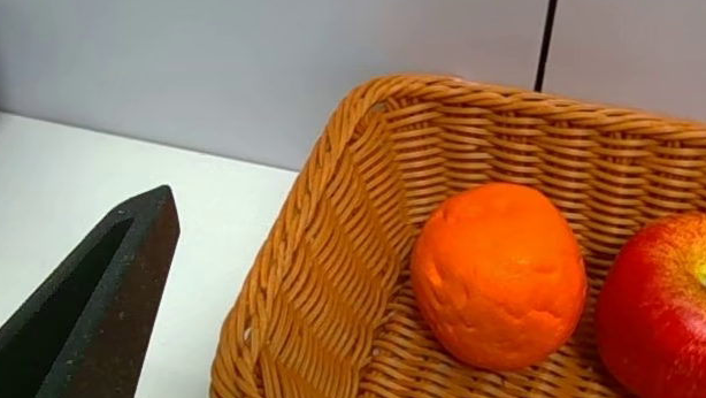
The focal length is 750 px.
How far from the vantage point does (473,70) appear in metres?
0.35

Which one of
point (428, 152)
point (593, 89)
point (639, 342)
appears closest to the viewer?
point (639, 342)

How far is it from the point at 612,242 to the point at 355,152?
133 mm

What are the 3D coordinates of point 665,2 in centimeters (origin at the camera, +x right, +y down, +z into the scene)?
(12.4, -7.7, 29.4)

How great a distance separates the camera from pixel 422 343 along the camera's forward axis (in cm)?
34.1

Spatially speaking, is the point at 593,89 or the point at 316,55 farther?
the point at 316,55

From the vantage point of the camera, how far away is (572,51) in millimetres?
324

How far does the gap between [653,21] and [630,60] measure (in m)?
0.02

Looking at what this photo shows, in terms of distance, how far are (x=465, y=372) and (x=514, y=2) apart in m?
0.16

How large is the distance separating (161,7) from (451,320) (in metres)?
0.22

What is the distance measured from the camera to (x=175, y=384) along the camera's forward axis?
353 mm

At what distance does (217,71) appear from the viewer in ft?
1.33

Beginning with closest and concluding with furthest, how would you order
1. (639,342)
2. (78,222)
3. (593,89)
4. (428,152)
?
(639,342) < (593,89) < (428,152) < (78,222)

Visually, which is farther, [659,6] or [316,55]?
[316,55]

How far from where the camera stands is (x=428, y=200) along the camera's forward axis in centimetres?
37.6

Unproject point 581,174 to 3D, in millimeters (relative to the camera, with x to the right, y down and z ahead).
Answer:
(107, -11, 347)

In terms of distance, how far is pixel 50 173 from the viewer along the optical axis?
455 mm

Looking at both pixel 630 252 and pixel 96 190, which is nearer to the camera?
pixel 630 252

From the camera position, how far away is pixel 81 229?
424 mm

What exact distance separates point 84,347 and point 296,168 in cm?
35.3

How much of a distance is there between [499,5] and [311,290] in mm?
144

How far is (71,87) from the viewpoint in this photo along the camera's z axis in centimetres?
45.4

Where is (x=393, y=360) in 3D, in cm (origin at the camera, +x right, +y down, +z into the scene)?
(1.9, 7.3, 33.5)
